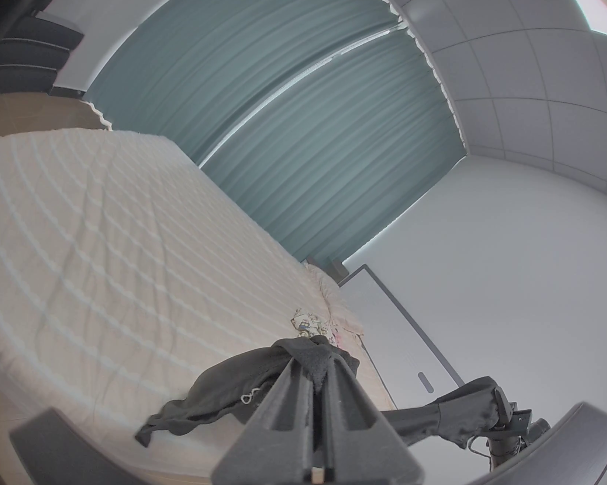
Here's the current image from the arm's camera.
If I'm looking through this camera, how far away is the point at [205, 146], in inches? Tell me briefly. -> The estimated depth of the point at [205, 146] from the camera is 58.1 inches.
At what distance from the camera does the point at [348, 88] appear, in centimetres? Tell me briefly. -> Measured from the camera, the point at [348, 88] is 147.0 centimetres away.
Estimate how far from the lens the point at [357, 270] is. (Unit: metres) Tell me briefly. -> The camera sees the point at [357, 270] at a depth of 1.950 metres.
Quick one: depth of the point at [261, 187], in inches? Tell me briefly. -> From where the picture was taken, the point at [261, 187] is about 68.4 inches away.
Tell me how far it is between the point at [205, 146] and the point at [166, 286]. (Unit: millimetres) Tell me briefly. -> Measured in 3D, the distance from the point at [205, 146] to the point at [166, 286] is 1501 millimetres.
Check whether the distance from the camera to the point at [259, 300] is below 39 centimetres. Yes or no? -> no
